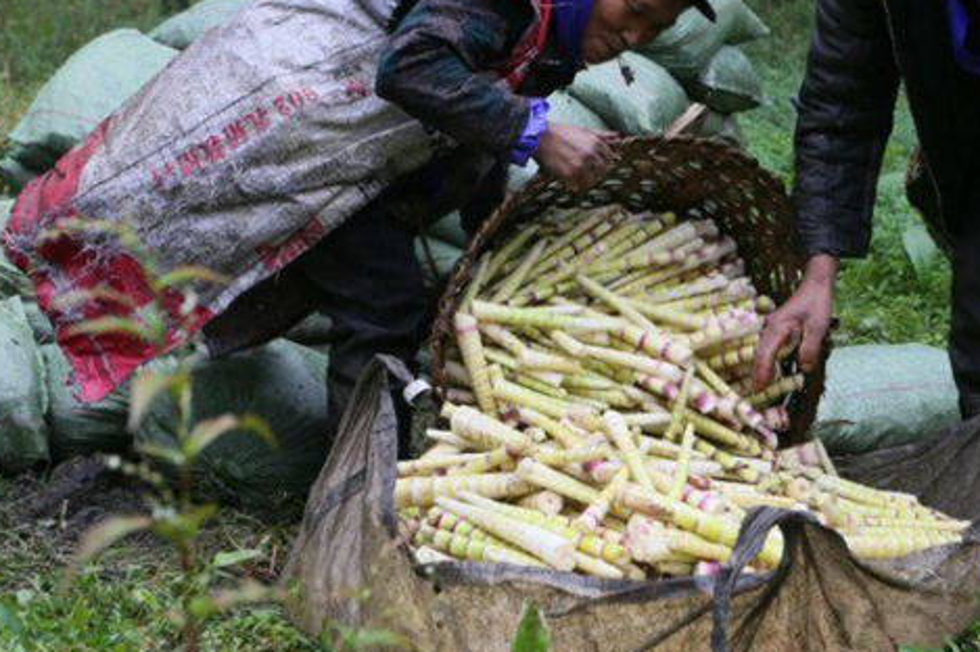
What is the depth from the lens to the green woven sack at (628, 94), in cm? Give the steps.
Edges: (589, 67), (664, 132)
Physical size across the view ≈ 32.8 cm
Apparent size = √((664 - 589)² + (132 - 67)²) = 99 px
Focal length ≈ 1520 px
Depth = focal length × physical size / apparent size = 1520 × 32.8 / 99 = 503.6 cm
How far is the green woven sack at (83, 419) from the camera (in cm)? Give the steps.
Edges: (56, 345), (56, 461)
Physical size across the view ≈ 27.0 cm
Apparent size = 461 - 345 = 116 px
Depth = focal length × physical size / apparent size = 1520 × 27.0 / 116 = 353.8 cm
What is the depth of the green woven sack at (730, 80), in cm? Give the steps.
Edges: (686, 87), (763, 87)
Physical size across the view ≈ 28.1 cm
Apparent size = 763 - 686 = 77 px
Depth = focal length × physical size / apparent size = 1520 × 28.1 / 77 = 554.7 cm
